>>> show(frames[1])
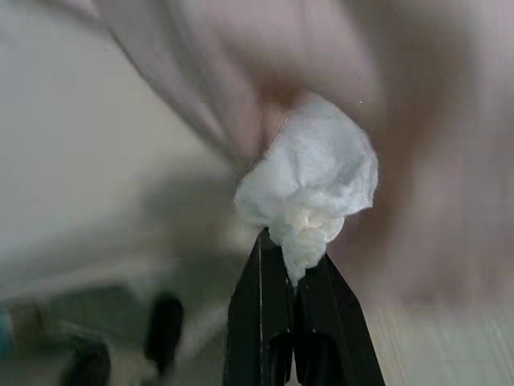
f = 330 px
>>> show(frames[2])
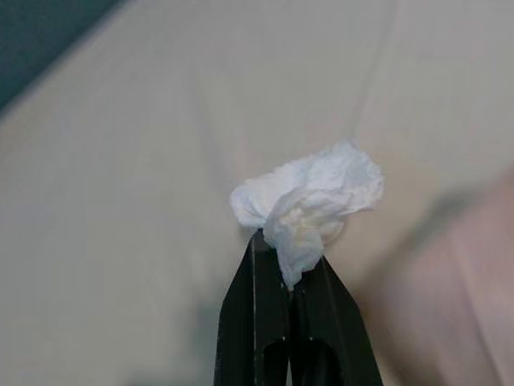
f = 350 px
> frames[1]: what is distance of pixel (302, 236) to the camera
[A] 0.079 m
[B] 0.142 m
[A]
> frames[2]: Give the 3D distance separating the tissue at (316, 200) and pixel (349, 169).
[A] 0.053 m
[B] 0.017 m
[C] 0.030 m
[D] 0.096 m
[B]
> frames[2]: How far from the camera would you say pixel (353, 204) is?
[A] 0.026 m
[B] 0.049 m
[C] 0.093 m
[C]
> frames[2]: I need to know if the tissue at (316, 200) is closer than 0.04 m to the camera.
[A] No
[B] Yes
[A]
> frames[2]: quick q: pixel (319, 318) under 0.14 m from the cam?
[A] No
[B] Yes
[B]
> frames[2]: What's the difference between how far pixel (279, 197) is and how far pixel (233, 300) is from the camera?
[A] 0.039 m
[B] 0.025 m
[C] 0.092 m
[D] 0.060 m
[B]
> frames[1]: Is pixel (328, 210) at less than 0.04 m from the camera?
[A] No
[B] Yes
[A]
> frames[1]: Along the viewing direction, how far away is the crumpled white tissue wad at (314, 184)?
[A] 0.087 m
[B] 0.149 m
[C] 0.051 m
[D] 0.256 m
[A]
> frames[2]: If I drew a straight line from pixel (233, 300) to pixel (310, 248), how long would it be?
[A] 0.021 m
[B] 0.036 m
[A]
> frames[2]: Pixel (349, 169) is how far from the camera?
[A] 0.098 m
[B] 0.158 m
[A]
